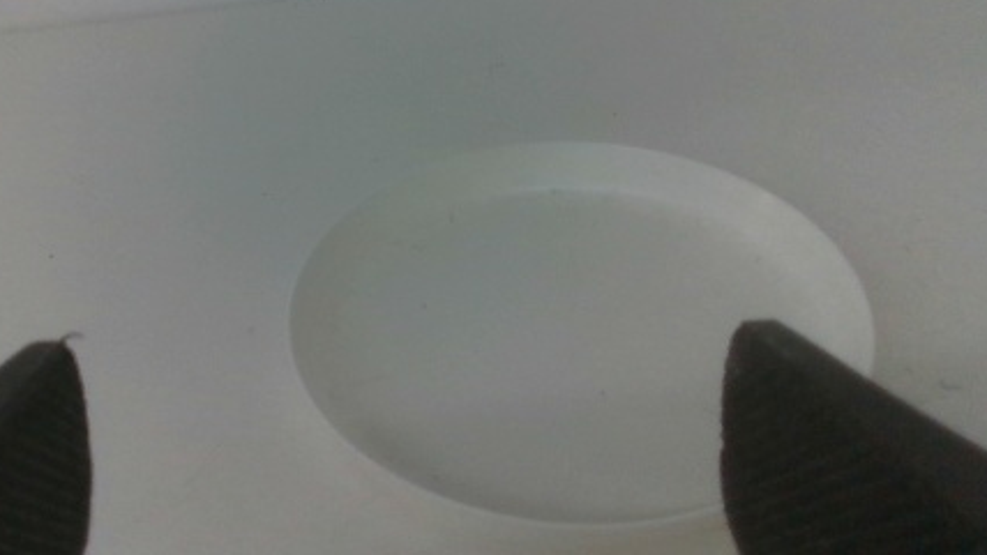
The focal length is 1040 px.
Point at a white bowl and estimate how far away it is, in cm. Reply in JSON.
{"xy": [579, 330], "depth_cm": 34.6}
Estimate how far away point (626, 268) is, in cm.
37.0
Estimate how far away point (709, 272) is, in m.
0.364
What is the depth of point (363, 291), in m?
0.375
